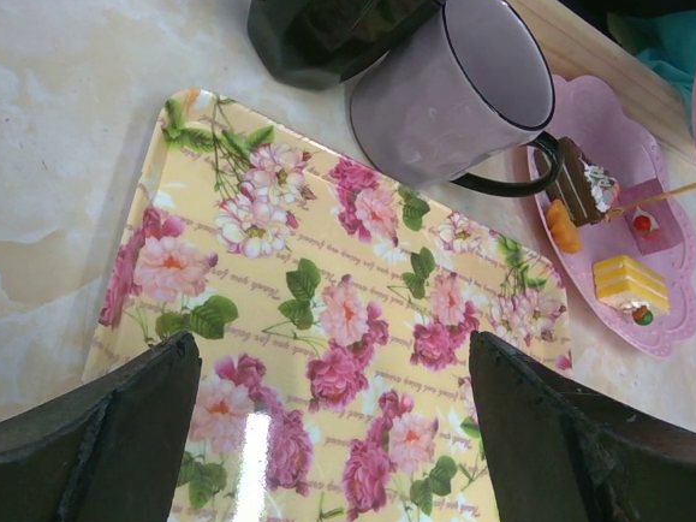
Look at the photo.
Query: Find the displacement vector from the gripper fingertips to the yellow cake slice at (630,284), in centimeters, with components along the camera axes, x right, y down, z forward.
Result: (23.1, -1.4, 25.2)
